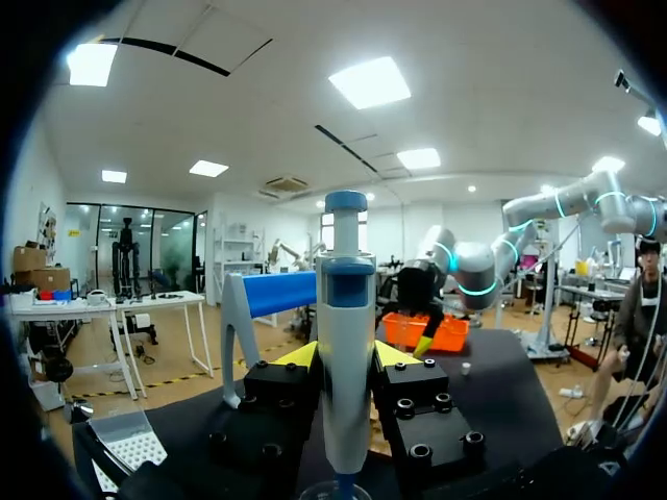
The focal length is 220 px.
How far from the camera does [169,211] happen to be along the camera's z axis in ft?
13.73

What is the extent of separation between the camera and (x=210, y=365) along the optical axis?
1.54m

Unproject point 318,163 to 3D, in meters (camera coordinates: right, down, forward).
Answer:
(-0.431, -1.607, 3.375)

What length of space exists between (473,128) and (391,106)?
112.1cm

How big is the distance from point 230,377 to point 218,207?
15.944ft

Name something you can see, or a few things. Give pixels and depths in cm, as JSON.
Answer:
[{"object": "pipette", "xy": [344, 355], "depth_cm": 9.1}]

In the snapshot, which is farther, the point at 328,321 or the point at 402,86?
the point at 402,86

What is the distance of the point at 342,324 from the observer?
0.09 m

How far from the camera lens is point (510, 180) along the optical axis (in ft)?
10.50

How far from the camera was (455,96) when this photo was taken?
60.55 inches

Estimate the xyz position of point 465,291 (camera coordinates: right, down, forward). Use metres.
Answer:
(0.299, 0.075, 0.488)

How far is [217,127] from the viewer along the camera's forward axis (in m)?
1.97

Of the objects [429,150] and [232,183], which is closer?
[429,150]

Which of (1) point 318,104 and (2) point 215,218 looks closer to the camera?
(1) point 318,104

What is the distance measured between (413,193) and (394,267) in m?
1.75

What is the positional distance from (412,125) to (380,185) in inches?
81.76

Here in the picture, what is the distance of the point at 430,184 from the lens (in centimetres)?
409.0

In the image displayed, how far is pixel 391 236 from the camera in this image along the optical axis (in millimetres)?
5767
